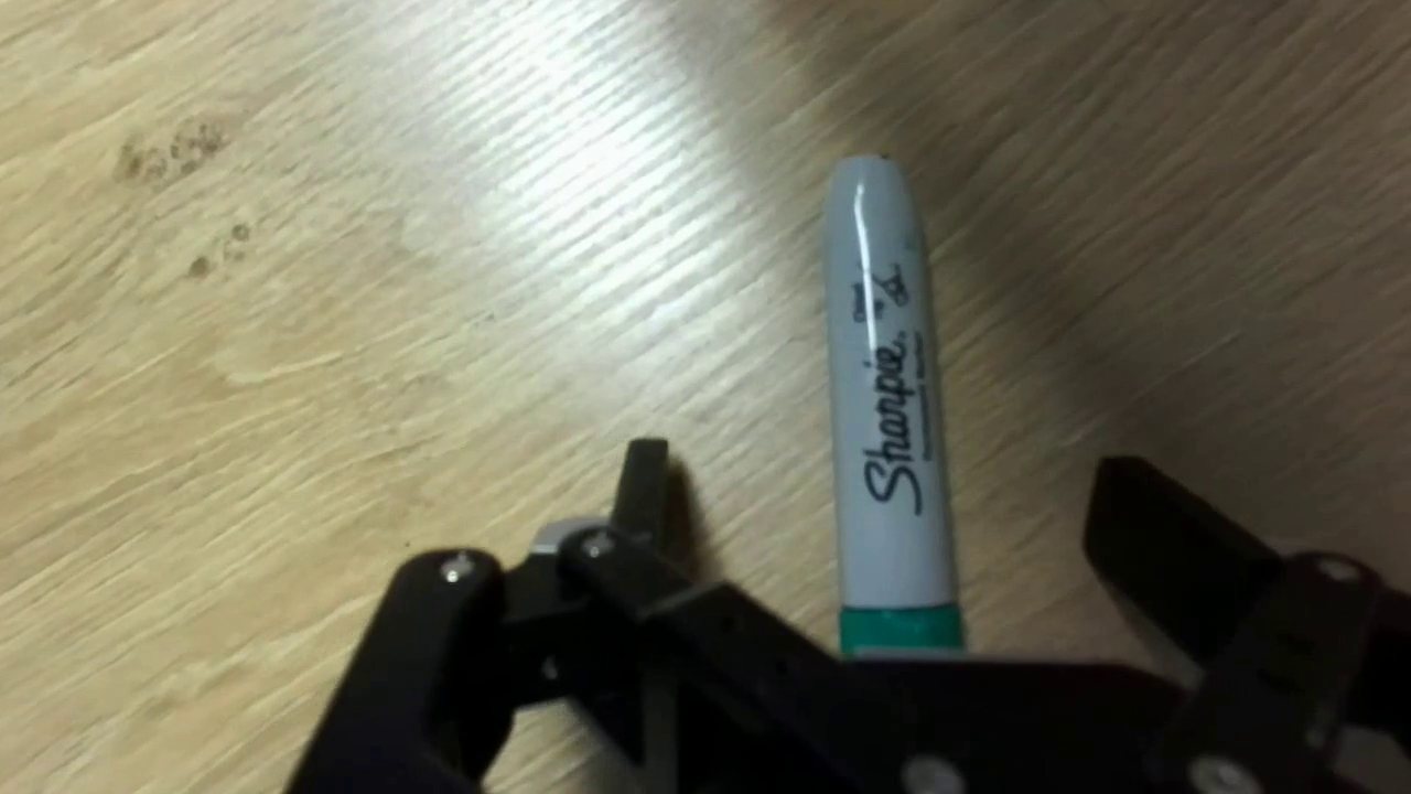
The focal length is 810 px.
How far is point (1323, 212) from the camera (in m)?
0.165
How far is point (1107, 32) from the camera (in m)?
0.173
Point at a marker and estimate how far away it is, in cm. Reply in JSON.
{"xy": [884, 419], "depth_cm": 16.1}
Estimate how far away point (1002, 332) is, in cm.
16.9
